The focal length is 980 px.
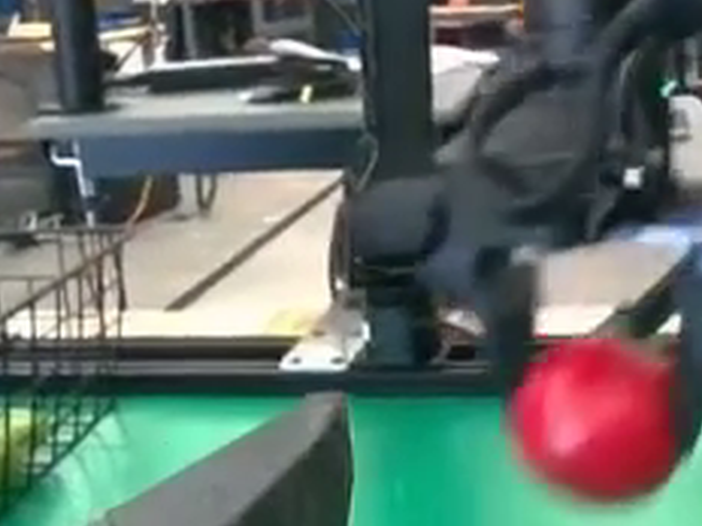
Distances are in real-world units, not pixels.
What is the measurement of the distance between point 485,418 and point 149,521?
0.57 metres

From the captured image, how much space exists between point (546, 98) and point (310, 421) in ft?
0.81

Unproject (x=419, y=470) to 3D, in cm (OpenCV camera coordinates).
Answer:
(4.2, 12.4, 58.7)

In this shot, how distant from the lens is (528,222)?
1.182 ft

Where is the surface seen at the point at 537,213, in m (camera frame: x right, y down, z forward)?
(0.069, -0.018, 0.353)

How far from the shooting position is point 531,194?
13.72 inches

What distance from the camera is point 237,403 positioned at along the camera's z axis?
70.9cm

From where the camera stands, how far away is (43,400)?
738 mm

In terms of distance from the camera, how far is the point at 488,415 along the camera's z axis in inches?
25.24

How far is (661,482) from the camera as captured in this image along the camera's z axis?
36.1 cm

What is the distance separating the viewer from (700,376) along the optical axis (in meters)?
0.35

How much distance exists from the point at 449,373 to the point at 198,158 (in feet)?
1.70

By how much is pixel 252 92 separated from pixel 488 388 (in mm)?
614

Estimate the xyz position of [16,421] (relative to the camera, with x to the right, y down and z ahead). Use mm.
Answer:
(-196, 96, 635)

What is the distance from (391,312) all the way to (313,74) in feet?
1.82

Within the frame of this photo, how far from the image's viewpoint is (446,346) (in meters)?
0.71

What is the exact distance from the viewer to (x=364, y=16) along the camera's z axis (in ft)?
2.02
